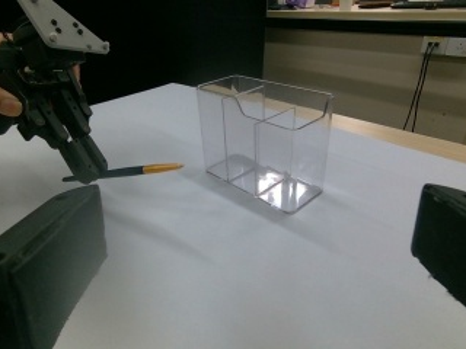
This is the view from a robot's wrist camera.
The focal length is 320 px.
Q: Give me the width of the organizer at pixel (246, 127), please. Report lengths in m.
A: Probably around 0.130 meters.
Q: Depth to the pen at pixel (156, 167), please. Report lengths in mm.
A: Close to 265 millimeters.
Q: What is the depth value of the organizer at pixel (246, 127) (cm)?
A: About 28.6 centimeters.
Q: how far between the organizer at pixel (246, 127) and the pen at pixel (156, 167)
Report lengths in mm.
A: ~88 millimeters
